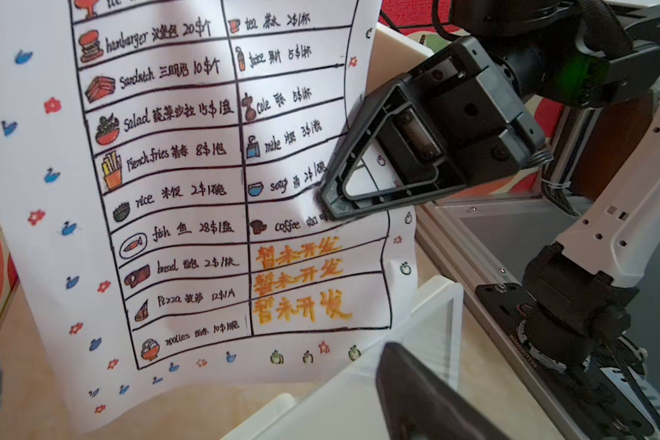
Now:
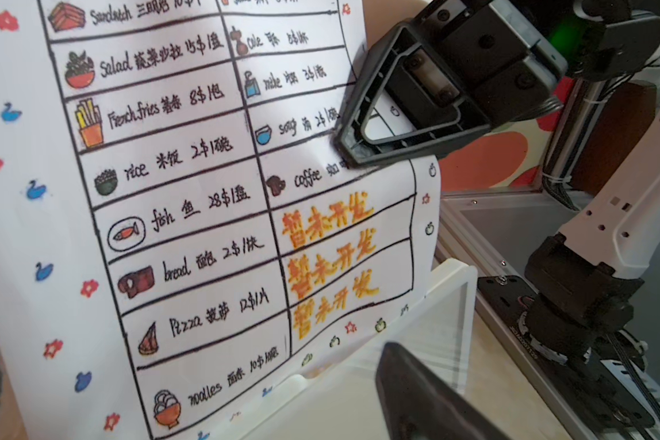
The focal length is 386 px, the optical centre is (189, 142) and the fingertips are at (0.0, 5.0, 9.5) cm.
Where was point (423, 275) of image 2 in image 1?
[402, 302]
